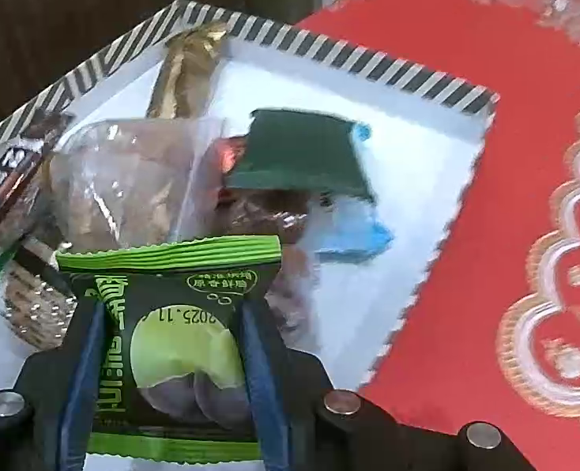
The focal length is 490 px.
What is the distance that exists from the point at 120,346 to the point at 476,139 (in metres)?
0.22

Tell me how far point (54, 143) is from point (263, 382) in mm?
129

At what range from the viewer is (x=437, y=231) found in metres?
0.23

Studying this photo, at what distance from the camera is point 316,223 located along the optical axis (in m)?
0.21

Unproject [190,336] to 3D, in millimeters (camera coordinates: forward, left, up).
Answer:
(108, 22, -23)

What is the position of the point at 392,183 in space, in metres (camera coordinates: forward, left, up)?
(0.247, -0.053, 0.025)

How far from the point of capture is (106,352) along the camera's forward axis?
10.4cm

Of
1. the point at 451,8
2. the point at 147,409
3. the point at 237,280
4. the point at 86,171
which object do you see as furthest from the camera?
the point at 451,8

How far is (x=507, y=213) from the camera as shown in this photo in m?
0.24

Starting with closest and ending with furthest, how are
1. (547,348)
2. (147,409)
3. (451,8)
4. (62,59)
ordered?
(147,409) < (547,348) < (451,8) < (62,59)

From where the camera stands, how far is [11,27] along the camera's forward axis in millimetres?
360

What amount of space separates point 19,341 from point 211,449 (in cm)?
12.8

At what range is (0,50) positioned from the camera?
364mm

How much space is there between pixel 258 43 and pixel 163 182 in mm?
155

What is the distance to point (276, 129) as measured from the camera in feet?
0.68

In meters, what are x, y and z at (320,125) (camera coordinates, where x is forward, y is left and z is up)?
(0.216, -0.015, 0.049)

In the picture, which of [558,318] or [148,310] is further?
[558,318]

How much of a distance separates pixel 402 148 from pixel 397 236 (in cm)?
6.0

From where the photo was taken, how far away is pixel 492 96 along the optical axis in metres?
0.24

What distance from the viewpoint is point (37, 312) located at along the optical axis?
0.16 metres

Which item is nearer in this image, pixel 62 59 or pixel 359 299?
pixel 359 299

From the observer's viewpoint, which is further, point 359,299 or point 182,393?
point 359,299

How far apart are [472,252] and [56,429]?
7.97 inches
